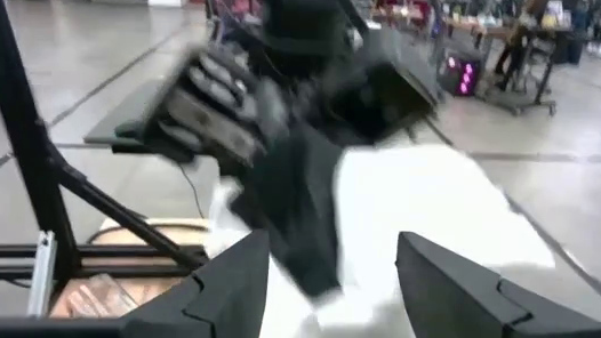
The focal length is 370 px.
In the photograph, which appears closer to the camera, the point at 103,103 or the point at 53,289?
the point at 53,289

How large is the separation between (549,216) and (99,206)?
2795mm

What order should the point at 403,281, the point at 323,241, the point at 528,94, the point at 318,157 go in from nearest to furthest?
the point at 403,281
the point at 323,241
the point at 318,157
the point at 528,94

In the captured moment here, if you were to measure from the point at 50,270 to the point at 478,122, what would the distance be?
4.153 meters

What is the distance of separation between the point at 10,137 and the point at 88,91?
3.657 meters

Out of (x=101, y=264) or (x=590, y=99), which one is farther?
(x=590, y=99)

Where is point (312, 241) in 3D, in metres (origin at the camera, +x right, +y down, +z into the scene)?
(0.005, 0.029, 0.149)

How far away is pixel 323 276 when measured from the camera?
0.140 m

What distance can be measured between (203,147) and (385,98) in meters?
0.099

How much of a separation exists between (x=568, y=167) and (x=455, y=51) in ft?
7.088

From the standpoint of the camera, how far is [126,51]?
4951 millimetres

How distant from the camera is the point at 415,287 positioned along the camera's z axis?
0.296 feet

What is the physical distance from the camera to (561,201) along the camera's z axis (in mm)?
2680

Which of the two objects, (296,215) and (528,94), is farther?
(528,94)

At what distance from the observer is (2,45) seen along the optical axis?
18.49 inches

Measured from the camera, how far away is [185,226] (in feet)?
2.610

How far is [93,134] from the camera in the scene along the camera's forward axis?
102.0cm

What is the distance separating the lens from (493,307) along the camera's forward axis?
0.062m

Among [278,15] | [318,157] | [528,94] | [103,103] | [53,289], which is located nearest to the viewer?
[318,157]

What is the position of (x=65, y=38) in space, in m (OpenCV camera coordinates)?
(-3.320, -1.849, 5.261)

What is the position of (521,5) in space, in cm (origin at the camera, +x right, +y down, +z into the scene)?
(246.5, -182.6, 417.9)

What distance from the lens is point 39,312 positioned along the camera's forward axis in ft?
1.854

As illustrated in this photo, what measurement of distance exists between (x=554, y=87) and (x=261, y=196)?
6.334m
